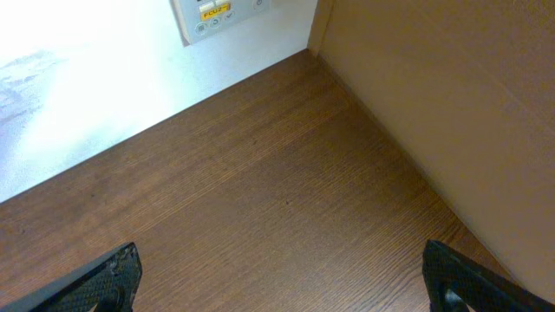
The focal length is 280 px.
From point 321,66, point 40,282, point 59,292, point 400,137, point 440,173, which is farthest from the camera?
point 321,66

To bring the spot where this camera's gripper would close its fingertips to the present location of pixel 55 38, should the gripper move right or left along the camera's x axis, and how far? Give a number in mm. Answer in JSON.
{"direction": "left", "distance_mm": 212}

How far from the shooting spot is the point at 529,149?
32.1 cm

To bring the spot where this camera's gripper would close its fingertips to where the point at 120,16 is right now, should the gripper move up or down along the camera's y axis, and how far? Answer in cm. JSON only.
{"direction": "up", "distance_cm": 17.8}

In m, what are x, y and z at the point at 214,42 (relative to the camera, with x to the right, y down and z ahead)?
(-0.085, -0.159, 0.395)

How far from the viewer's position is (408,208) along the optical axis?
436mm

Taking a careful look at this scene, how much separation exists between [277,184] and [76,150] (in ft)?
0.97

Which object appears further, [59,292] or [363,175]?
[363,175]

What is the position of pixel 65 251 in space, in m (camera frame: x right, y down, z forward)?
(-0.284, 0.132, 0.378)

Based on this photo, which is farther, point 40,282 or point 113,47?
point 40,282

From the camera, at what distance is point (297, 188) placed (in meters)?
0.43

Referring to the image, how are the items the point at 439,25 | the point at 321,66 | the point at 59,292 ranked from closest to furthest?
the point at 59,292 → the point at 439,25 → the point at 321,66

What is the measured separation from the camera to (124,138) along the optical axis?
0.44 metres

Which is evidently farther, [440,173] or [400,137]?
[400,137]

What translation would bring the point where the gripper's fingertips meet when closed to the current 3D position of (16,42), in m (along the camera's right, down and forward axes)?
(-0.233, -0.137, 0.157)

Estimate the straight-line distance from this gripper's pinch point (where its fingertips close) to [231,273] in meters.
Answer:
0.32

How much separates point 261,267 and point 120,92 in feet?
0.99

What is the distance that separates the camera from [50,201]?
1.319 ft

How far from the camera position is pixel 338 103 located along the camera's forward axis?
1.652ft

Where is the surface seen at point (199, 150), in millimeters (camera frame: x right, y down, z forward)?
(-121, -7, 449)

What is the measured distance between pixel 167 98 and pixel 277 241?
0.27 metres

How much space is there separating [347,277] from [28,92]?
443mm

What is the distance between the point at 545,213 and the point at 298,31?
43.4cm

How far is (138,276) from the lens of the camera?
0.10 m

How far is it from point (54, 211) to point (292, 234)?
0.34 metres

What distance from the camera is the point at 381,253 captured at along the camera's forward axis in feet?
1.33

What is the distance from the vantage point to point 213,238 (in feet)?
1.30
